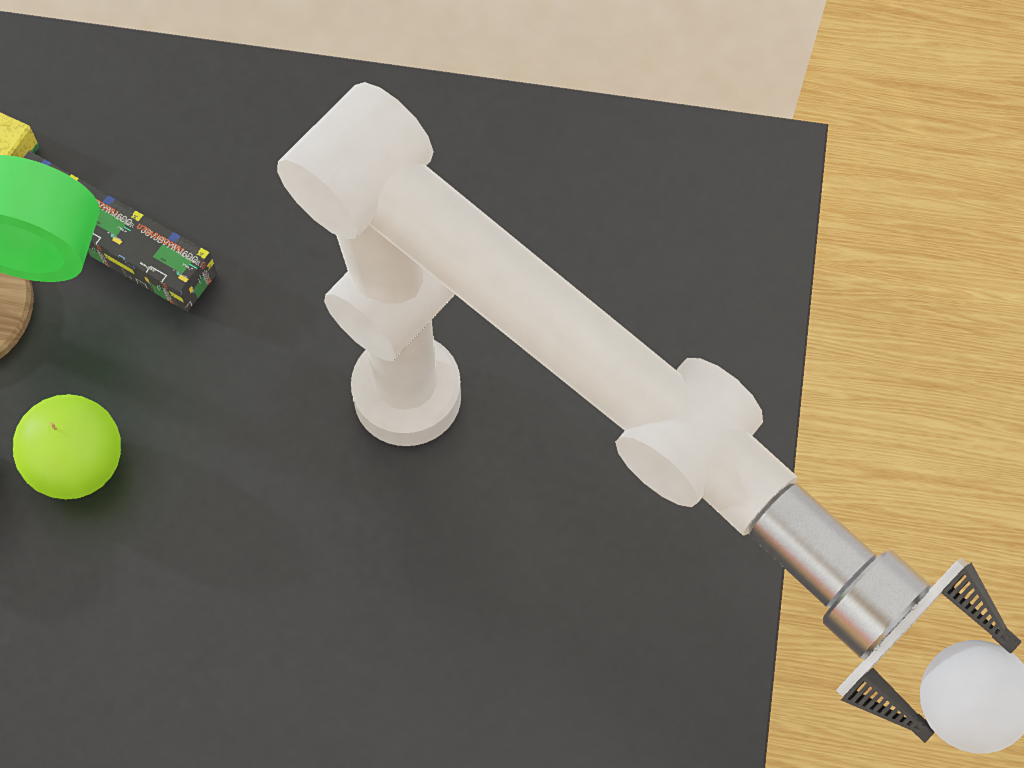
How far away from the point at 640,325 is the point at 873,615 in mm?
422

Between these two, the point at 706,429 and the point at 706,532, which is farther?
the point at 706,532

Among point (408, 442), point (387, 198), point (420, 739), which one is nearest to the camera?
point (387, 198)

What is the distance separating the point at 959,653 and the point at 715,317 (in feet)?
1.44

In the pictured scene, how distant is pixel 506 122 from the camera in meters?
1.42

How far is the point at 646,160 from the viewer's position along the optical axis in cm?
140.2

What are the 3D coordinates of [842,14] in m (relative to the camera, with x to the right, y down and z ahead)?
(0.492, -0.550, 2.447)

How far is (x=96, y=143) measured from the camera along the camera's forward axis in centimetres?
140.8

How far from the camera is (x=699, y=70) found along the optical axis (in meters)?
1.86

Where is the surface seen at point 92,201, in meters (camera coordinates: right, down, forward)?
(-0.312, -0.136, 1.222)

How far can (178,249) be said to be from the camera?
132.4cm

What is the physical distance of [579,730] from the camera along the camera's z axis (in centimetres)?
120.6

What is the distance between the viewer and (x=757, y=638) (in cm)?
123.4

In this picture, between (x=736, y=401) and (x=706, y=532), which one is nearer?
(x=736, y=401)

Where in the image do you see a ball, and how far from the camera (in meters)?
[975, 696], 0.952 meters

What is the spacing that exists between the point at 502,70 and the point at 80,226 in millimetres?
822

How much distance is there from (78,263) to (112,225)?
11.8 centimetres

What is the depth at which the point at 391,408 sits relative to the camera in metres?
1.27
